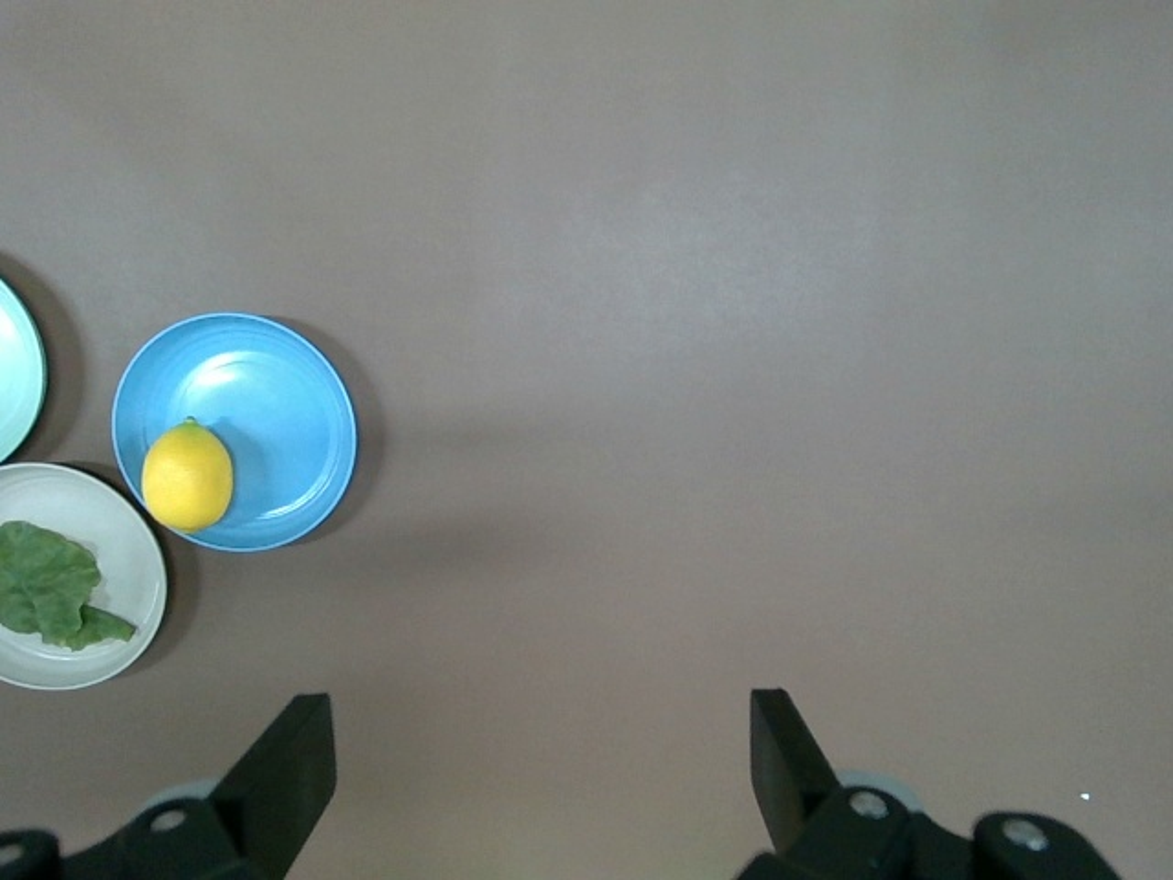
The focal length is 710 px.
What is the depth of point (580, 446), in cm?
61.9
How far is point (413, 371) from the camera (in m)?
0.607
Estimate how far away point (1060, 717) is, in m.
0.662
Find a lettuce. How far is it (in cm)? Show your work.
Pixel: (50, 576)
Edge pixels: (67, 538), (67, 646)
Apparent span = 646 - 538 = 108 px
Actual span ≈ 9.5 cm
Depth = focal length · actual span / apparent span = 710 · 9.5 / 108 = 62.5 cm
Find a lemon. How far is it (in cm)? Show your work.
Pixel: (186, 466)
Edge pixels: (159, 438), (215, 522)
Apparent span = √((215 - 159)² + (522 - 438)²) = 101 px
Actual span ≈ 7.8 cm
Depth = focal length · actual span / apparent span = 710 · 7.8 / 101 = 54.8 cm
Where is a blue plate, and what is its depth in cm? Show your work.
Pixel: (242, 374)
Edge pixels: (137, 353), (334, 509)
Apparent span = √((334 - 137)² + (509 - 353)²) = 251 px
Actual span ≈ 20.4 cm
Depth = focal length · actual span / apparent span = 710 · 20.4 / 251 = 57.7 cm
